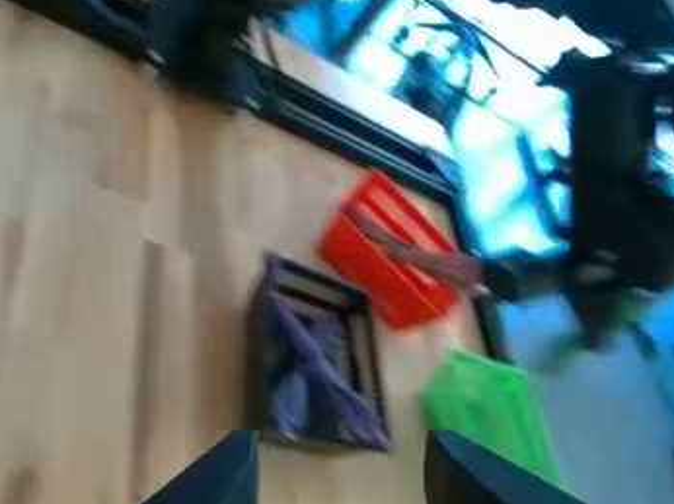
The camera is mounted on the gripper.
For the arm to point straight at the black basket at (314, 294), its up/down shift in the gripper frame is 0.097 m down.
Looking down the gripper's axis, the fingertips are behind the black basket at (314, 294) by 0.437 m.
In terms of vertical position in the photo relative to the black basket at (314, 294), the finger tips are further down.
